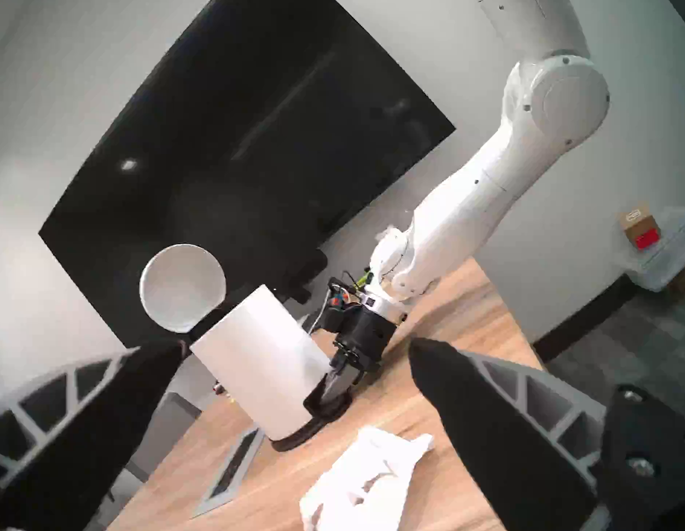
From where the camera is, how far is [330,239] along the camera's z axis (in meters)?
1.404

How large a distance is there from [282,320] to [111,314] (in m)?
1.348

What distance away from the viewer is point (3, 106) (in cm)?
149.8

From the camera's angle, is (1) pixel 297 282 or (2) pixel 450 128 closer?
(2) pixel 450 128

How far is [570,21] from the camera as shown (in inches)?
13.02

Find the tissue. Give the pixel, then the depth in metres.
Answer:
[364, 491], 0.327 metres

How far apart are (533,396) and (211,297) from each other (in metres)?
0.700

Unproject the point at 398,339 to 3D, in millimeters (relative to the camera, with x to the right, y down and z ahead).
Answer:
(103, 132, 650)

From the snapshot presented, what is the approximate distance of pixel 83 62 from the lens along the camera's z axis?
139.3 cm

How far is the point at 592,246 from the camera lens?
1303mm

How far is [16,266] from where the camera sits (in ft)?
5.586

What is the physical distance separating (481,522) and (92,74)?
204.0 cm

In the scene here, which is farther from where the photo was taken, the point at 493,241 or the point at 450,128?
the point at 493,241

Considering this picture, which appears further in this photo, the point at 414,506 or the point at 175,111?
the point at 175,111

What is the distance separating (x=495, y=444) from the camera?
0.078 meters

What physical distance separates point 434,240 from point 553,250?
3.472 feet

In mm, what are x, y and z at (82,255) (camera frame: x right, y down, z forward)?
(-1200, -38, 1458)

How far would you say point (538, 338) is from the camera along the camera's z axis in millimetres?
1416
